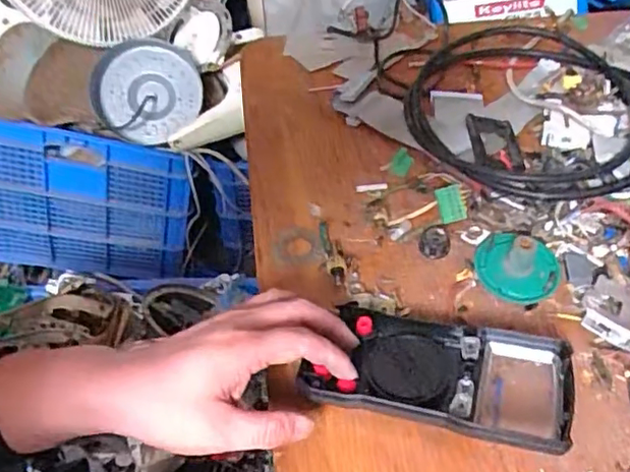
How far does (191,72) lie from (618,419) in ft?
2.897

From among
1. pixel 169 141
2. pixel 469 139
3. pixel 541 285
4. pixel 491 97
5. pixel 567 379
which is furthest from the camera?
pixel 169 141

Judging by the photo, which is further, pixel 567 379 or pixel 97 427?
pixel 567 379

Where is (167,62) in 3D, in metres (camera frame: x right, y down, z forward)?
(-0.251, -0.298, 1.046)

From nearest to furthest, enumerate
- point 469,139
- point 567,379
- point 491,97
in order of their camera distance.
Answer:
point 567,379 < point 469,139 < point 491,97

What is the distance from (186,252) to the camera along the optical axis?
4.072 ft

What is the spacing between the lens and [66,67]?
3.463 feet

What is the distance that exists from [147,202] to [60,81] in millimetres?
252

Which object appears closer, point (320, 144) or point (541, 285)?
point (541, 285)

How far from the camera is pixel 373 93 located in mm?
634

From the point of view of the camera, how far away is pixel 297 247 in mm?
515

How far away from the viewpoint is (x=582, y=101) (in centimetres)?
57.6

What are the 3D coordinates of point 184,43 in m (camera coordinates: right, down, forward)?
(-0.235, -0.351, 1.105)

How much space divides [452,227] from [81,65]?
2.623 ft

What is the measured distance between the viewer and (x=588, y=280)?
46.4 cm

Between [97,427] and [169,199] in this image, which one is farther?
[169,199]

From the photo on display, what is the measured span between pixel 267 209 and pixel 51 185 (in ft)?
2.365

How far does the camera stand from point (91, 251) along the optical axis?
1.251 m

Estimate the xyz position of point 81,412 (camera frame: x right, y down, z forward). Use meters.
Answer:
(-0.129, 0.098, 0.348)

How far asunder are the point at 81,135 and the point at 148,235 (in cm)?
24.2

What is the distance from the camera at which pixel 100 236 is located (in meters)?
1.218

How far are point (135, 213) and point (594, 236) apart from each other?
2.939 feet

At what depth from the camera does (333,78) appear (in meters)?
0.666
